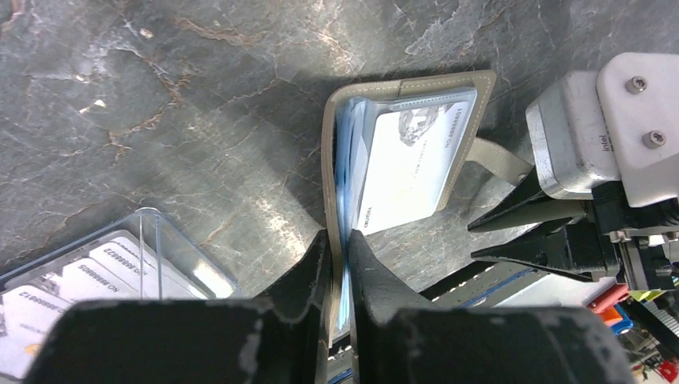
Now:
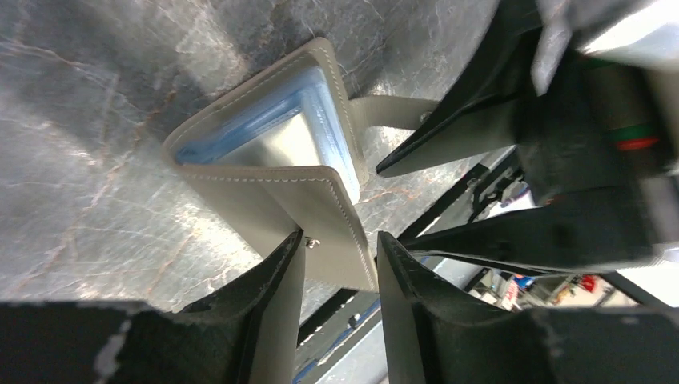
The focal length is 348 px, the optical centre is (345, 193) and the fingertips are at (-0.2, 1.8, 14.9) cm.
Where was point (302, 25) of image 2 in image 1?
[493, 44]
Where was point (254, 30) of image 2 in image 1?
[459, 43]
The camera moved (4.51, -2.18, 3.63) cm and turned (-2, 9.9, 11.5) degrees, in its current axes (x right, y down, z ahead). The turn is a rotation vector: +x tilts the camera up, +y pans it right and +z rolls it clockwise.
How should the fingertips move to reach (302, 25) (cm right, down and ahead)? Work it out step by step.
Match in image 1: (493, 44)
Lens distortion: small
Without the rotation = (493, 44) rotated by (2, -9.9, -11.5) degrees = (396, 17)
Parallax in x = 396 - 302 = 94 px
Pixels from centre = 396 - 345 = 51 px
Depth = (focal length * move right - pixels from centre * move ahead) / parallax = (348 * 4.51 - 51 * 3.63) / 94 = (1569.48 - 185.13) / 94 = 1384.35 / 94 = 14.7 cm
Right of the camera = (x - centre x) * depth / focal length = (302 - 345) * 14.7 / 348 = -1.8 cm
Down from the camera = (y - centre y) * depth / focal length = (25 - 193) * 14.7 / 348 = -7.1 cm
Offset = (right, down, depth) - fingertips = (-1.8, -7.1, 14.7) - (-0.2, 1.8, 14.9) = (-1.6, -8.9, -0.2) cm
Between the fingers? no
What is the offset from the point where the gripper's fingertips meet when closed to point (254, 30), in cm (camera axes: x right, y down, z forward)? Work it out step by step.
Match in image 1: (459, 43)
Lens distortion: small
Without the rotation = (459, 43) rotated by (2, -9.9, -11.5) degrees = (365, 20)
Parallax in x = 365 - 254 = 111 px
Pixels from centre = 365 - 345 = 20 px
Depth = (focal length * move right - pixels from centre * move ahead) / parallax = (348 * 4.51 - 20 * 3.63) / 111 = (1569.48 - 72.6) / 111 = 1496.88 / 111 = 13.5 cm
Right of the camera = (x - centre x) * depth / focal length = (254 - 345) * 13.5 / 348 = -3.5 cm
Down from the camera = (y - centre y) * depth / focal length = (30 - 193) * 13.5 / 348 = -6.3 cm
Offset = (right, down, depth) - fingertips = (-3.5, -6.3, 13.5) - (-0.2, 1.8, 14.9) = (-3.3, -8.1, -1.4) cm
Between the fingers? no
